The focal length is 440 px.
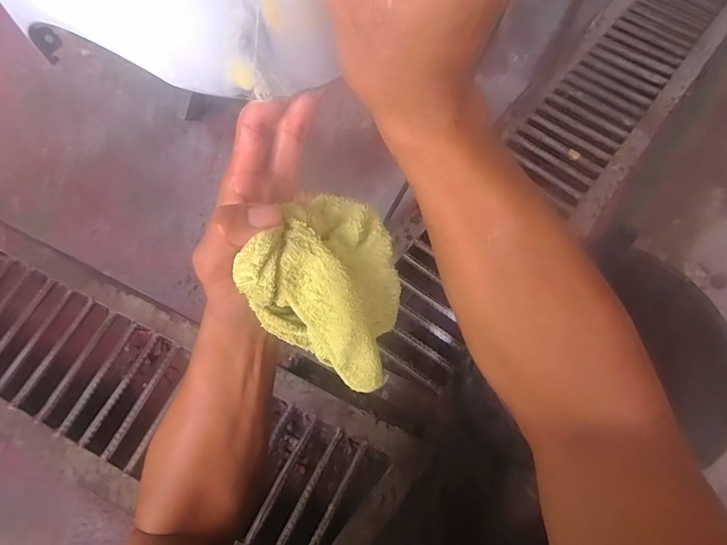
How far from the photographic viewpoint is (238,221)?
22.1 centimetres

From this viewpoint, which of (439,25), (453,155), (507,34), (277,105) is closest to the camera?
(439,25)

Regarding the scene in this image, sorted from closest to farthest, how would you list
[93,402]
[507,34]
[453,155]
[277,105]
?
[453,155] < [277,105] < [93,402] < [507,34]

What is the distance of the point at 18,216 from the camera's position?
2.986 ft

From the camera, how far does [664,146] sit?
1121 mm

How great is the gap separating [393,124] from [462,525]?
0.72 m

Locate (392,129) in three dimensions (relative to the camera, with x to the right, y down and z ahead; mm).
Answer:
(14, -71, 223)

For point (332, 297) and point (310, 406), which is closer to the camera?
point (332, 297)

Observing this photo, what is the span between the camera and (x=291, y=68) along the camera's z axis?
24.4cm

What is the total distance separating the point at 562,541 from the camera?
238 millimetres

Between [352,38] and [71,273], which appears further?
[71,273]

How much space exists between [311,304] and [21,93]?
48.83 inches

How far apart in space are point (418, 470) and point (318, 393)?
0.22 metres

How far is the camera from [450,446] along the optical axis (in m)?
0.79

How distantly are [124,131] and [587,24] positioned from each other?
1.28 meters

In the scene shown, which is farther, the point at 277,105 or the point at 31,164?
the point at 31,164

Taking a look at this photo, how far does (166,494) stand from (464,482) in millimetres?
576

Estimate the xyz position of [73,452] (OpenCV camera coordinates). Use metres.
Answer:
(-0.519, 0.323, 0.755)

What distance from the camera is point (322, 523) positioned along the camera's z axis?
746 mm

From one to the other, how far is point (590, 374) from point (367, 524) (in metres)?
0.63

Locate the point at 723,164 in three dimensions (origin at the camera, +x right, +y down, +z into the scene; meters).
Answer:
(0.830, -0.250, 1.097)

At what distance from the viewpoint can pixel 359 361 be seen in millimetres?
249

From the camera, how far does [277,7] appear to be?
21.5cm
